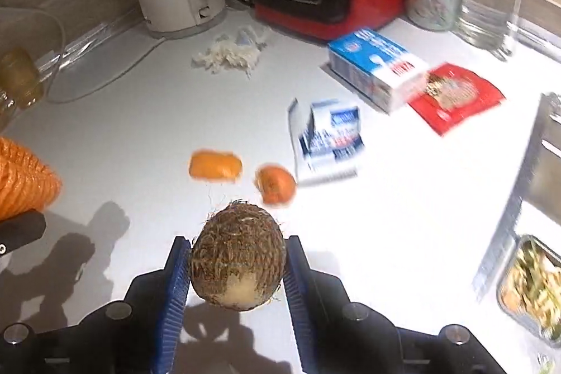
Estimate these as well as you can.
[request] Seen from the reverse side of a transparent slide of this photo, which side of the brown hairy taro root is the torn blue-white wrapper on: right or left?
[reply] Left
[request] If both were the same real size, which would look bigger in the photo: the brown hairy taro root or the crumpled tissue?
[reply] The brown hairy taro root
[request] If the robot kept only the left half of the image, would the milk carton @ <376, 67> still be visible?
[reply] No
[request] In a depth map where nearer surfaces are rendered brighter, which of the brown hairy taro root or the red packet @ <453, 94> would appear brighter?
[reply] The brown hairy taro root
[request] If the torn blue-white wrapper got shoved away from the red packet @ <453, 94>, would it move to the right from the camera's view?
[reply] No
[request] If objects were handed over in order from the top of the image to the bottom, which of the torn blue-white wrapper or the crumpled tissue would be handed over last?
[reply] The torn blue-white wrapper
